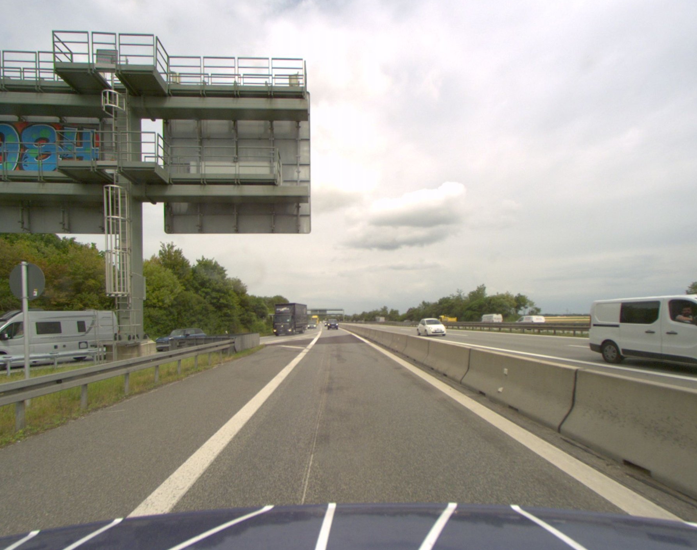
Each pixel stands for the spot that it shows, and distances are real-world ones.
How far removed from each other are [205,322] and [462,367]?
33.5 meters

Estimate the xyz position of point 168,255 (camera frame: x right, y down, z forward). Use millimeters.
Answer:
(-18625, -1980, 36378)

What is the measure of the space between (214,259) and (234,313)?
283 inches

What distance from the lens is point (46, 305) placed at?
24.6 metres

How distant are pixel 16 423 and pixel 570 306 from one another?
15.2m

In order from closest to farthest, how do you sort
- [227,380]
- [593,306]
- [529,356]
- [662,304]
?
1. [227,380]
2. [662,304]
3. [593,306]
4. [529,356]

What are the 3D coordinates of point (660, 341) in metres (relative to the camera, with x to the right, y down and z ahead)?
(7.86, 1.72, 9.28)

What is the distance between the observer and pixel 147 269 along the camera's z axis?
1291 inches

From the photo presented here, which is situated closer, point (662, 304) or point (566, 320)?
point (662, 304)

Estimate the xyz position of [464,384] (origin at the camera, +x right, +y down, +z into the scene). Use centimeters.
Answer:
(251, 243, 770)

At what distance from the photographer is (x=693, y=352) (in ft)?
28.6

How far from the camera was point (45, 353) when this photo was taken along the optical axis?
14.5m

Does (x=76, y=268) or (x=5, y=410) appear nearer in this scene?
(x=5, y=410)

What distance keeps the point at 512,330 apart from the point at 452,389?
29818 millimetres

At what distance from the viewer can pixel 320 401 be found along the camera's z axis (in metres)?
7.01

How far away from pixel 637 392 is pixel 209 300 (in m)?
38.0

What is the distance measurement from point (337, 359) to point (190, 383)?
6.60 meters

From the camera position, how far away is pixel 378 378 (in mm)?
9671

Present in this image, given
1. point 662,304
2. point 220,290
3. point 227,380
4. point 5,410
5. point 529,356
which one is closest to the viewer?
point 5,410

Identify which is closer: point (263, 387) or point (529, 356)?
point (263, 387)

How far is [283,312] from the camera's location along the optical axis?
41.9 metres

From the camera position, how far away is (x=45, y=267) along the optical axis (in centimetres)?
2521

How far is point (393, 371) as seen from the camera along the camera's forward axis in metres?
10.8
